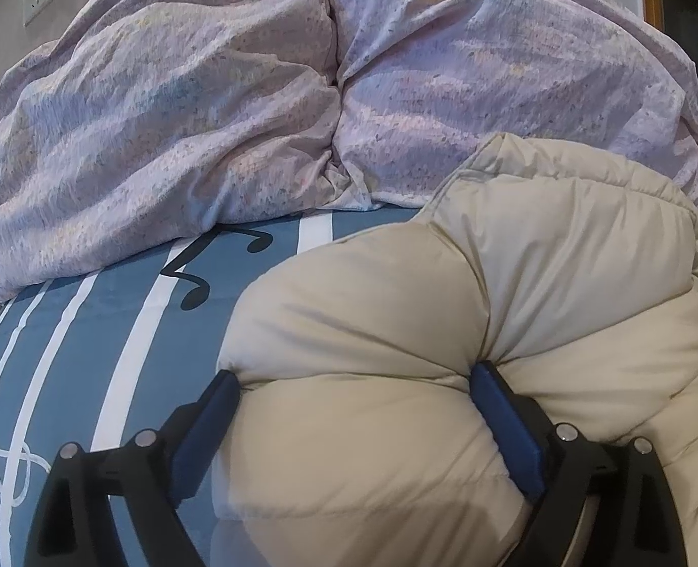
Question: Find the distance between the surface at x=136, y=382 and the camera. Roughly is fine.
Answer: ~6 inches.

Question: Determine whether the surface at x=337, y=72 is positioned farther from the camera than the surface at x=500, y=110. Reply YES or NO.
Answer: YES.

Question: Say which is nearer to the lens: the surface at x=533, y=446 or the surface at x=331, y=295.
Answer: The surface at x=533, y=446.

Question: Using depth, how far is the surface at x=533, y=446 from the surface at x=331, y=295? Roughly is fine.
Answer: ~3 inches.

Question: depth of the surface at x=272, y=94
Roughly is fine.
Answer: ~9 inches.

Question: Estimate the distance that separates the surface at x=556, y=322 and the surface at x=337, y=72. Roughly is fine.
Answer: ~11 inches.

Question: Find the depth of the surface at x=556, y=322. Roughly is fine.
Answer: ~4 inches.

